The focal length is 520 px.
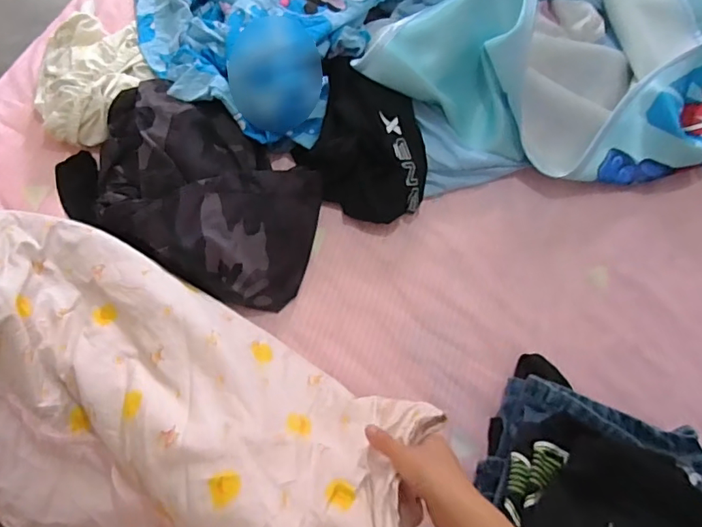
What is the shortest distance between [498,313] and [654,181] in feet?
1.232

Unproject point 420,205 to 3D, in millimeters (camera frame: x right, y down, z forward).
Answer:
(109, -99, 861)

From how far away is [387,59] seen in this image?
2.607ft

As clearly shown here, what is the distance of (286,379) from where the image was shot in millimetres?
661

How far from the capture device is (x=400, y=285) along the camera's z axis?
2.699 feet

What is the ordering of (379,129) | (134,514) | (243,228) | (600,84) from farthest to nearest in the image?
1. (600,84)
2. (379,129)
3. (243,228)
4. (134,514)

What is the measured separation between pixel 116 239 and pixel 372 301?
1.264 ft

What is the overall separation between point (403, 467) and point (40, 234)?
53.3 cm

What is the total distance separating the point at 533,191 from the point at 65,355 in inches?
29.55

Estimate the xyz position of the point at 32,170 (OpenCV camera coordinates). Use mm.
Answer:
(-512, -148, 766)

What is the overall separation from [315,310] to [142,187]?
1.048 ft

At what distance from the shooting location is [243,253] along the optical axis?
72.3 centimetres

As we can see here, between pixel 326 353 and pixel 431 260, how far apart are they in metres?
0.219

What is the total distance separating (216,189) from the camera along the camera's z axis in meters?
0.729

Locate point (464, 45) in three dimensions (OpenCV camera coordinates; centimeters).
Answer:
(19.1, -37.3, 86.9)

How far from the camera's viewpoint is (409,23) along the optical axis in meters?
0.824

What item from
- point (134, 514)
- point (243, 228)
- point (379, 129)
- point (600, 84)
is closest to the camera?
point (134, 514)

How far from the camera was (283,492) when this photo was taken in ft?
1.693

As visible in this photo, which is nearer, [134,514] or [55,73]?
[134,514]

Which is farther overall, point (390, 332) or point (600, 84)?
point (600, 84)

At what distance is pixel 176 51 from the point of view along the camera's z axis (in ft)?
2.618

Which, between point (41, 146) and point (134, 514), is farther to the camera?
point (41, 146)

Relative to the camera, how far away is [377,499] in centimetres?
52.1
